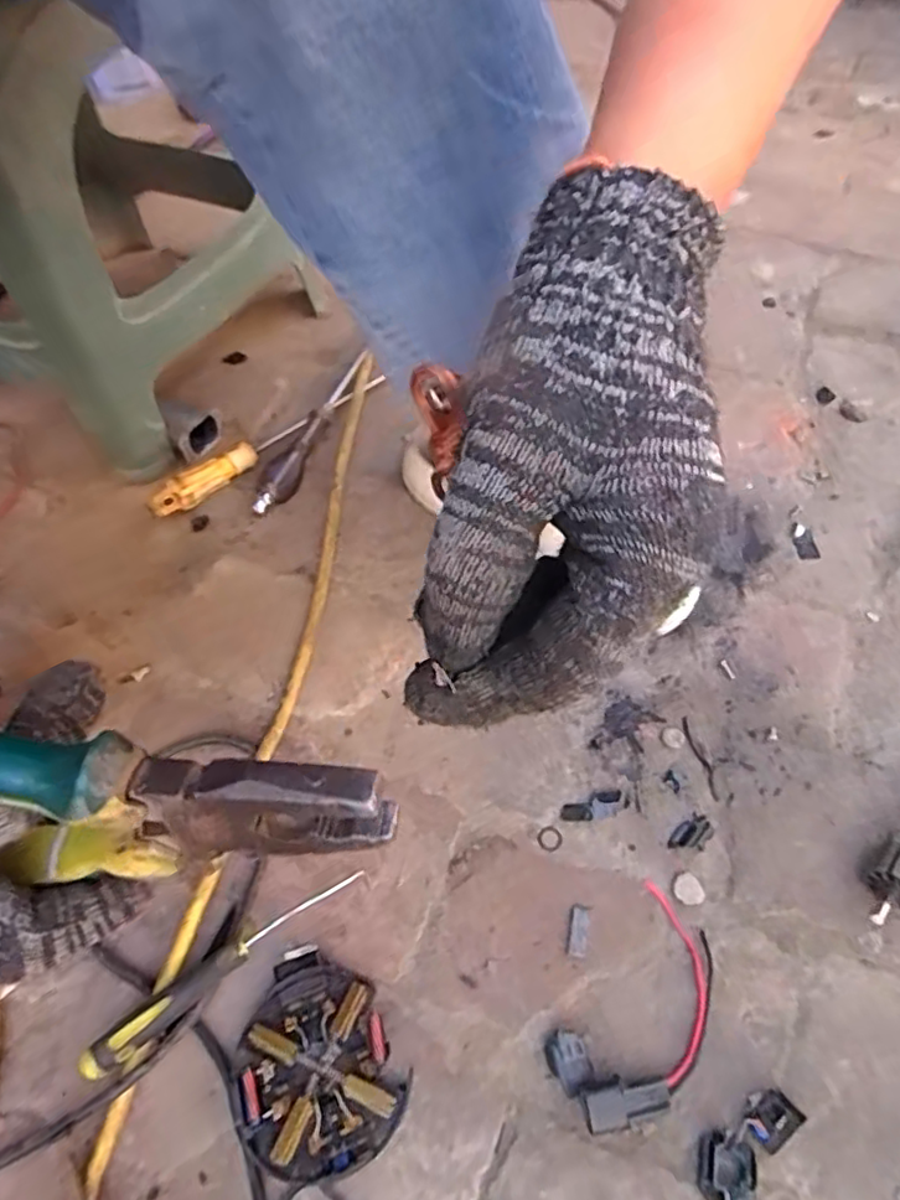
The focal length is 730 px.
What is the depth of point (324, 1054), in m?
0.36
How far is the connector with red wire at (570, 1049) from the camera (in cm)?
38.2
